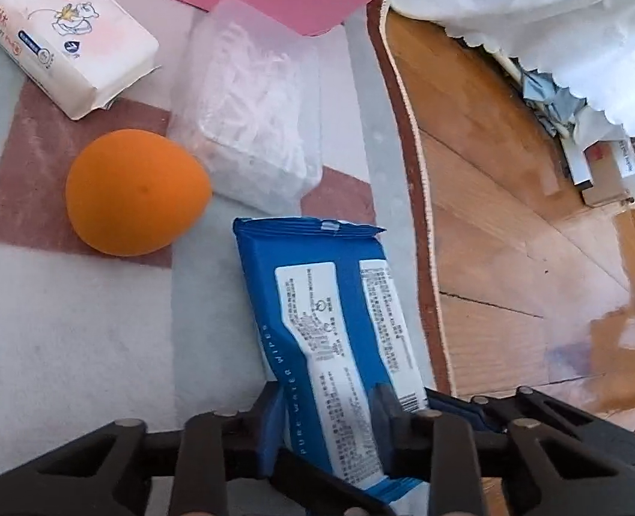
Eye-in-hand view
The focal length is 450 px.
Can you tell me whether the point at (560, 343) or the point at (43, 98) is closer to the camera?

The point at (43, 98).

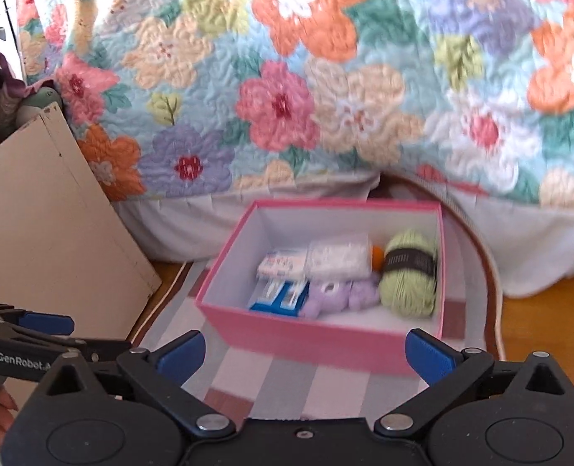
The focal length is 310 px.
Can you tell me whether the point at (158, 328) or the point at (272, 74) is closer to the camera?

The point at (272, 74).

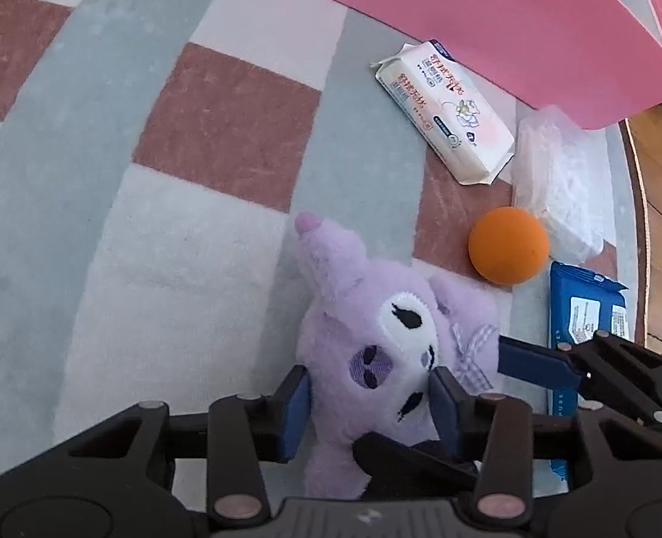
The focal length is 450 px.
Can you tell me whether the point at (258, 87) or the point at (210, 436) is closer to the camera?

The point at (210, 436).

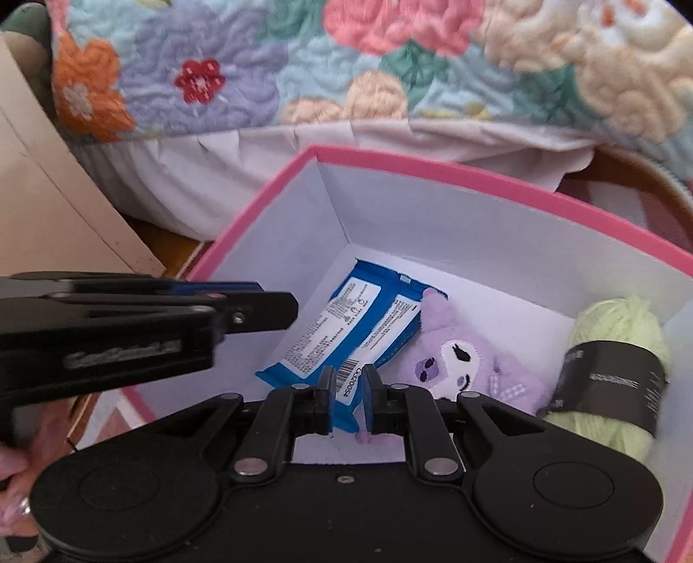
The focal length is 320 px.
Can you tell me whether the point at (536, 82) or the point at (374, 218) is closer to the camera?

The point at (536, 82).

